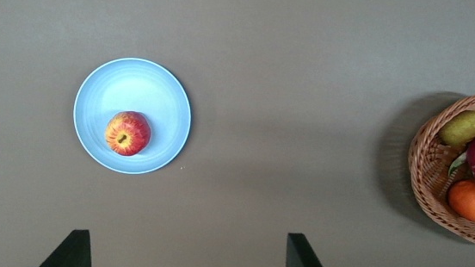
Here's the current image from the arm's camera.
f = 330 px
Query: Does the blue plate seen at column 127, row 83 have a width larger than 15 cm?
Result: yes
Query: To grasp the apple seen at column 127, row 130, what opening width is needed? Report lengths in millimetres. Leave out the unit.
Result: 73
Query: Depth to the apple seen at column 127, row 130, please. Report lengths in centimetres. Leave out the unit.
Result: 53.0
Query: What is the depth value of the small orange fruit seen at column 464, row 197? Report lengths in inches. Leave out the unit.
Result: 22.0
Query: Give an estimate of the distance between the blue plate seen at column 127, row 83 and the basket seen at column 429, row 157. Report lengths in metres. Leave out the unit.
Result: 0.549
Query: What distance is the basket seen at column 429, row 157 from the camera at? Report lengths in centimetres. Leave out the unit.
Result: 58.9
